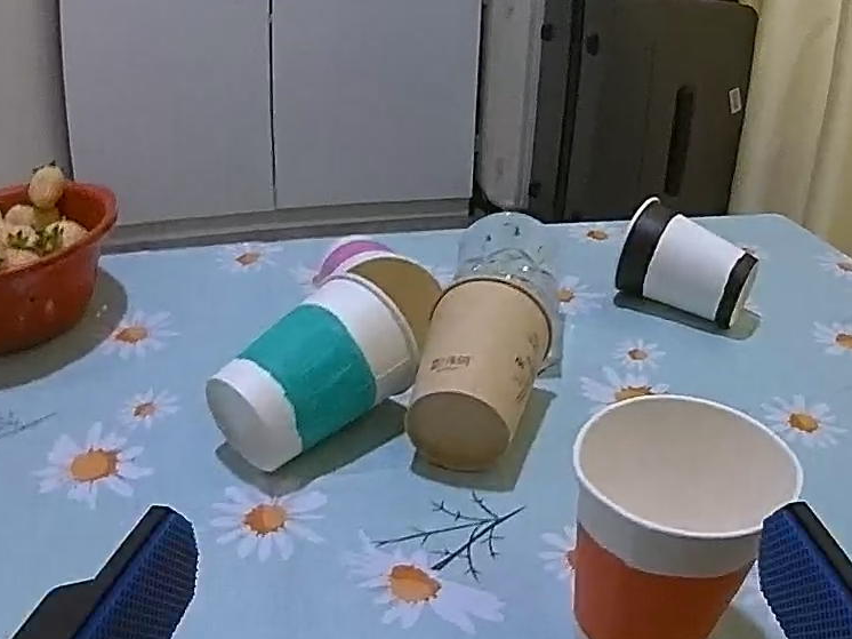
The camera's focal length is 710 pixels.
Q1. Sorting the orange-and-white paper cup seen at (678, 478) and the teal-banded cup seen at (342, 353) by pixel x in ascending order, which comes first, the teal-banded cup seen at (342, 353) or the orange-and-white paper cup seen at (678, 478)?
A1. the teal-banded cup

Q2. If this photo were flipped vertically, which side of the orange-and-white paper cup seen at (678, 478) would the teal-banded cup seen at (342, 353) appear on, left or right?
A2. left

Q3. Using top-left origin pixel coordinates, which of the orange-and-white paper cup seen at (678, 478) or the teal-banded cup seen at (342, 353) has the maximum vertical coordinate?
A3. the orange-and-white paper cup

